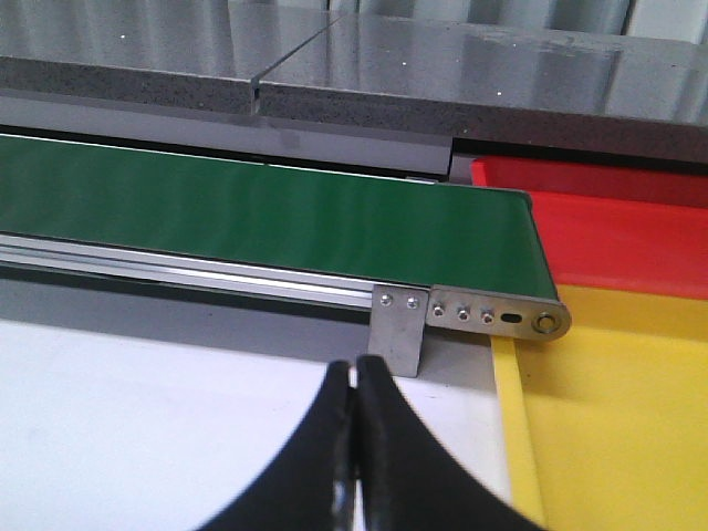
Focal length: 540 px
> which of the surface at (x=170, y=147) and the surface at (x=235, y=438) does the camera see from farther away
surface at (x=170, y=147)
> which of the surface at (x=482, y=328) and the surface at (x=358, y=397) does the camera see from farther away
surface at (x=482, y=328)
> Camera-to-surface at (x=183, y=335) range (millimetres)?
375
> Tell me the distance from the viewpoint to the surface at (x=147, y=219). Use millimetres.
367
